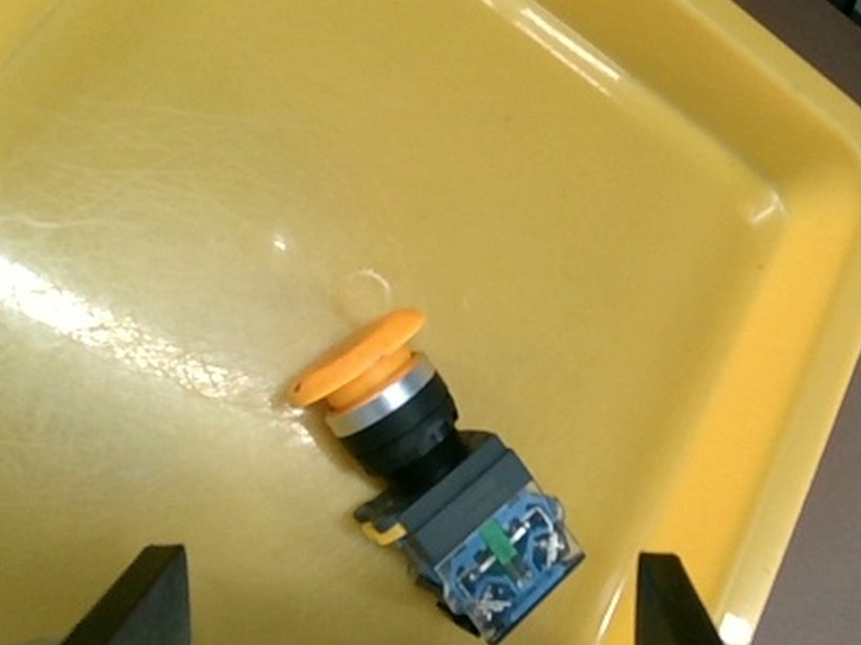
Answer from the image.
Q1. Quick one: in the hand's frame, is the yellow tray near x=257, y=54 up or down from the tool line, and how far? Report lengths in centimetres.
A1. up by 11.3

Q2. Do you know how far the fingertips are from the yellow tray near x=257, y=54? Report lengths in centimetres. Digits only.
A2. 14.7

